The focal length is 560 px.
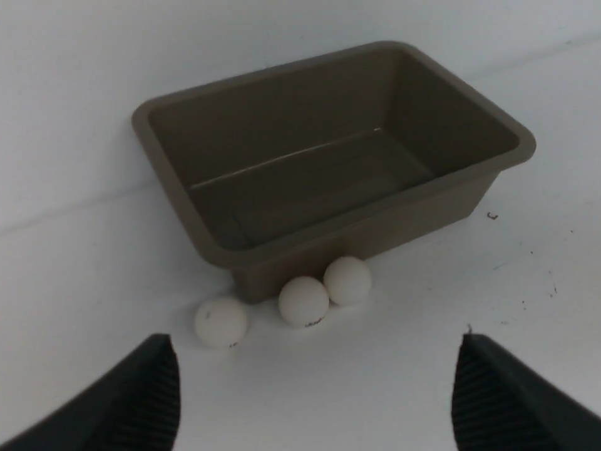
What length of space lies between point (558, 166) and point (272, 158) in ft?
1.040

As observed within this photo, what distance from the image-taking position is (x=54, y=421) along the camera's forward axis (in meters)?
0.082

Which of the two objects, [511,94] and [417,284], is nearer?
[417,284]

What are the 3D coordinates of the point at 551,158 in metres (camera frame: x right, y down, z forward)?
(0.284, -0.076, 0.640)

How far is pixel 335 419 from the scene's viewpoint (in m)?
0.397

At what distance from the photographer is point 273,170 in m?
0.605

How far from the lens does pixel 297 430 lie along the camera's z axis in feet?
1.282

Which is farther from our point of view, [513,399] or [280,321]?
[280,321]

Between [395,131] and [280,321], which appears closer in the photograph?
[280,321]

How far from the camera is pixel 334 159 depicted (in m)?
0.624

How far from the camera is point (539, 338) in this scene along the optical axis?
45.1 centimetres

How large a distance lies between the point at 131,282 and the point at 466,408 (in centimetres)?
42.2

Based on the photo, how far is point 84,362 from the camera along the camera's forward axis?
0.431 meters

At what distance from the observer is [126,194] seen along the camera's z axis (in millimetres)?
580

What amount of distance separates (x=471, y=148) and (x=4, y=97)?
0.421 meters

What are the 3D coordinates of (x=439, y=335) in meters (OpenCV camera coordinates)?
(0.111, 0.088, 0.451)

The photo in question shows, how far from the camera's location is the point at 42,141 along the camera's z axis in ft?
1.667

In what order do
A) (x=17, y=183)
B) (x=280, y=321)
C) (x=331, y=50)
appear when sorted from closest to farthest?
(x=280, y=321)
(x=17, y=183)
(x=331, y=50)

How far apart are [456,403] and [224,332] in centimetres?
31.2

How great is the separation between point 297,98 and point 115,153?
0.188 metres

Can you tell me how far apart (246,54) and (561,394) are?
20.16 inches

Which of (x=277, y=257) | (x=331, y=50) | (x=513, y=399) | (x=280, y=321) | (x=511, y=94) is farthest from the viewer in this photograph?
(x=511, y=94)

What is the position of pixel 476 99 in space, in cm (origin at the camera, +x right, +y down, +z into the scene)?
(16.9, -12.2, 54.6)
